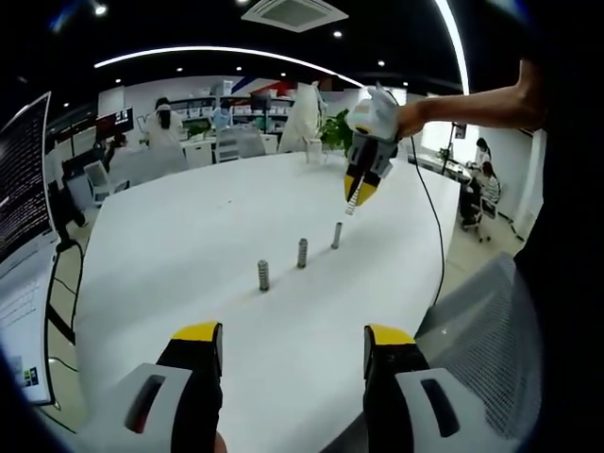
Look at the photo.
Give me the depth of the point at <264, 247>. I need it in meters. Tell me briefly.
The z-distance from the camera to the point at <264, 247> is 0.408 meters.
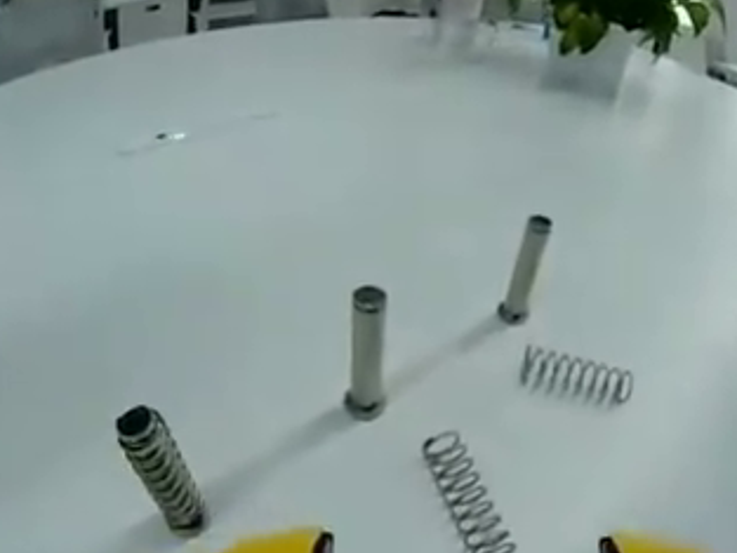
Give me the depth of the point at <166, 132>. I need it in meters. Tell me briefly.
The z-distance from the camera to the point at <166, 132> is 0.449 meters.
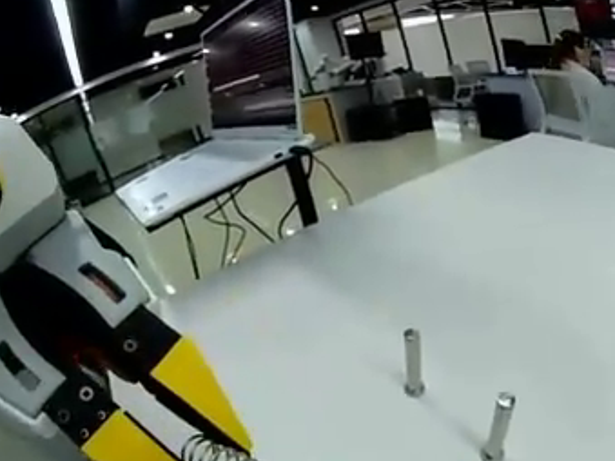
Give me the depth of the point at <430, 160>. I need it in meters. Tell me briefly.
The z-distance from the camera to the point at <430, 160> is 3.650 meters.
